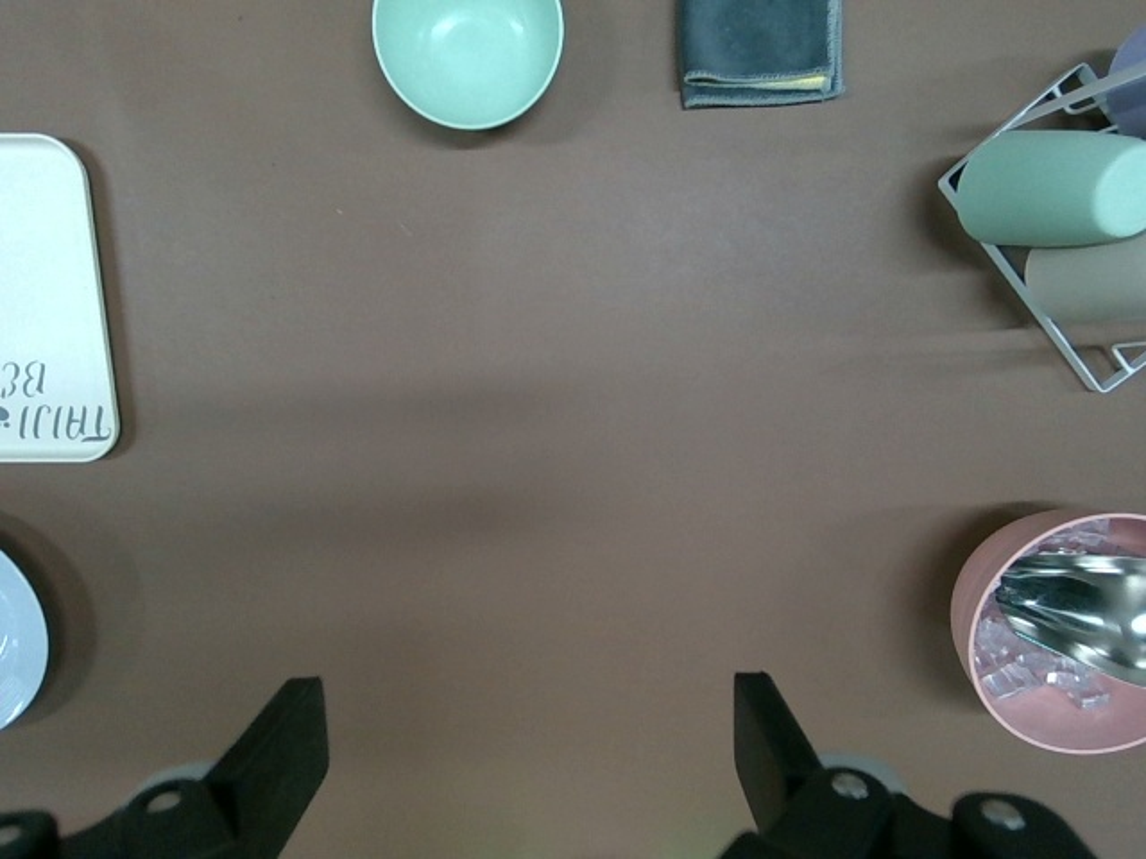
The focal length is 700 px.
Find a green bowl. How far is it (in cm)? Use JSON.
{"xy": [471, 63], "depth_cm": 53.2}
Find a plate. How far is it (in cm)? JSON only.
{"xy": [58, 383], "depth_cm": 58.5}
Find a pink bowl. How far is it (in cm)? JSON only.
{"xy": [1041, 716], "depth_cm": 55.9}
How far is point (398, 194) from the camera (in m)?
0.56
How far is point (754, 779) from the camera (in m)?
0.13
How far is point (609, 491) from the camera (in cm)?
59.9
